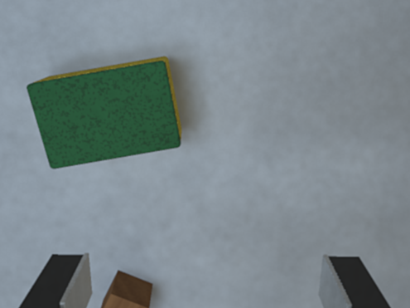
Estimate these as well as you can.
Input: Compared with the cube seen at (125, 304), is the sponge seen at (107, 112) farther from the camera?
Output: No
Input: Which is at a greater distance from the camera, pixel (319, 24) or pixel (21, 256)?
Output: Pixel (21, 256)
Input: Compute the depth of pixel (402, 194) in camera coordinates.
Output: 13.4 in
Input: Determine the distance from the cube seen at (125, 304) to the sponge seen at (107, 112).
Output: 6.1 in
